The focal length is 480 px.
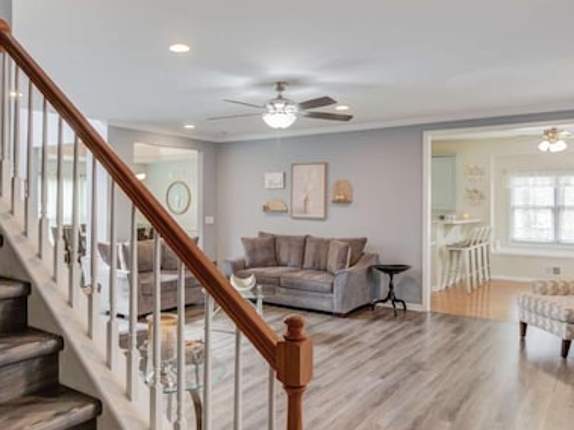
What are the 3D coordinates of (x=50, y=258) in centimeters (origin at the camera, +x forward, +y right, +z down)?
(201, -100, 18)

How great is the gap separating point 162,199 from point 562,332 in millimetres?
9396

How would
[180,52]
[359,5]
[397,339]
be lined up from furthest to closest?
[397,339] > [180,52] > [359,5]

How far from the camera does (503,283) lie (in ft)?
28.0

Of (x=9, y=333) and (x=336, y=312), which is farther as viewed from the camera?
(x=336, y=312)

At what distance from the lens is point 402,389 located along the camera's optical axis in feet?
12.0

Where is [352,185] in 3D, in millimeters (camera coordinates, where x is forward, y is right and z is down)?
(7003, 925, -428)

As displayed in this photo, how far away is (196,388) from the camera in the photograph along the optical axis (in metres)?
2.35

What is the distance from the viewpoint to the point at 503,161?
8.76 m

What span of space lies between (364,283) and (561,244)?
4167mm

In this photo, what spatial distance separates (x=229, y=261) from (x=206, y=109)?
2222 mm

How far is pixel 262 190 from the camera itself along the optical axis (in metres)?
7.83

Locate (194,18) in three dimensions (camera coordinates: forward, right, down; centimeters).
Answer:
(299, -58, -123)

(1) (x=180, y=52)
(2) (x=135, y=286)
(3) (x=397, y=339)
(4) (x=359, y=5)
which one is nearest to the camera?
(2) (x=135, y=286)

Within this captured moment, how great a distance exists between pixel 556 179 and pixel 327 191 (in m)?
4.16

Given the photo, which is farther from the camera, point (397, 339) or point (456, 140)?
point (456, 140)

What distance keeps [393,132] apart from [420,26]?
354cm

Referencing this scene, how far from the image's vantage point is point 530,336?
5213mm

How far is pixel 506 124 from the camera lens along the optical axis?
5882 millimetres

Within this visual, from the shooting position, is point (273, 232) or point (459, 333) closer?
point (459, 333)

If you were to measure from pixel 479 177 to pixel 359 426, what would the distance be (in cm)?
689

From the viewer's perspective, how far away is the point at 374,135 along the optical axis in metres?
6.79

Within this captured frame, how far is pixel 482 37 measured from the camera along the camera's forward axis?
335 centimetres
